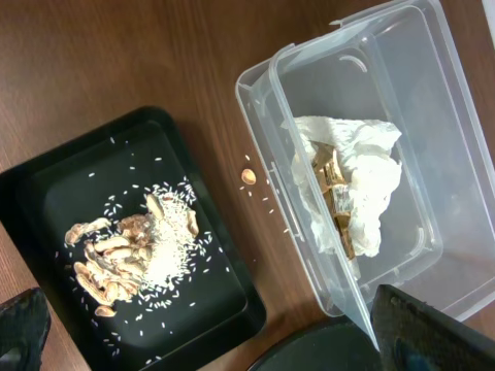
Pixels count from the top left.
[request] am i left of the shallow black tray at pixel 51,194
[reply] No
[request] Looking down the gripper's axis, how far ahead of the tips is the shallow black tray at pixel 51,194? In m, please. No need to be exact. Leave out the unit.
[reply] 0.24
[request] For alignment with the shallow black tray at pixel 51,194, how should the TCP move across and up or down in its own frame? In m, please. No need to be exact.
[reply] left by 0.17, then down by 0.09
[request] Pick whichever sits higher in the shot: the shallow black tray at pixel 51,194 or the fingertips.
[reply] The shallow black tray at pixel 51,194
